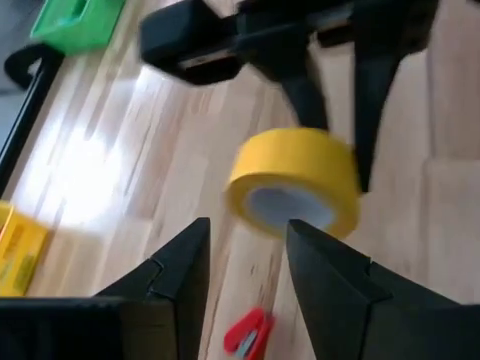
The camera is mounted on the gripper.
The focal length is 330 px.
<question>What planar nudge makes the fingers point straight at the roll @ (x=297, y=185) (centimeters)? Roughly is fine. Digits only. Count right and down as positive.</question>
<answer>+2, -1</answer>
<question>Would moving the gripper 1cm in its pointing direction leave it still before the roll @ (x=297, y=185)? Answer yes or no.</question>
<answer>yes</answer>
